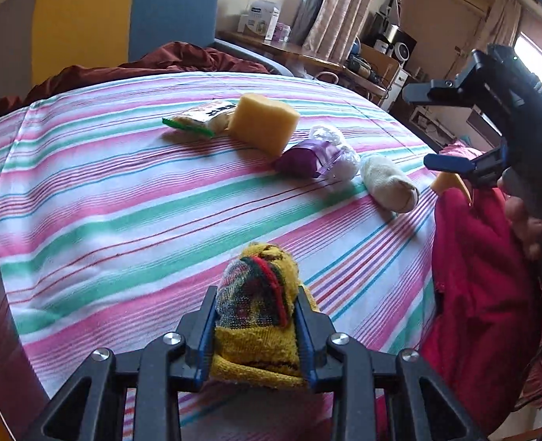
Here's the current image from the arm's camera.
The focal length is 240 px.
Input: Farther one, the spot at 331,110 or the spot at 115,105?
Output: spot at 331,110
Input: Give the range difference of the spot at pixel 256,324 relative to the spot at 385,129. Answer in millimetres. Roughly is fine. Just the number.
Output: -430
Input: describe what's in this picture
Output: A black gripper is closed around or next to a yellow bundle with a dark and red patch, with several small items spread on the surface beyond it and a second black gripper tool at the right.
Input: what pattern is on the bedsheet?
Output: It has multicoloured stripes, including pink, green and blue, on a pale background.
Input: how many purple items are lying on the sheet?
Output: There is one purple item on the sheet.
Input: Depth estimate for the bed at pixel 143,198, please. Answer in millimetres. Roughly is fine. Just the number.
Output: 163
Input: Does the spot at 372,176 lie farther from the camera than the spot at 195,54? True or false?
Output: false
